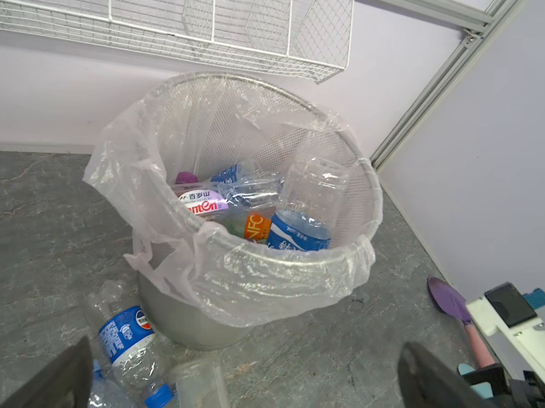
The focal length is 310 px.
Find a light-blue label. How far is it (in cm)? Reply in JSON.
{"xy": [284, 237], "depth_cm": 33.9}
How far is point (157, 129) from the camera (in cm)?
31.6
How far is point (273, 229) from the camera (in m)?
0.351
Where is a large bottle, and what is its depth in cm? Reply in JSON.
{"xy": [315, 183], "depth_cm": 41.1}
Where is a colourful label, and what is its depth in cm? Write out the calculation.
Location: (126, 334)
Opposite edges: (113, 317), (136, 350)
Span in the image = √((136 − 113)² + (350 − 317)²) = 40 px
Real span ≈ 4.7 cm
Distance = focal length × real span ÷ span in the image = 310 × 4.7 ÷ 40 = 36.4 cm
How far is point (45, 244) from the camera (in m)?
0.470
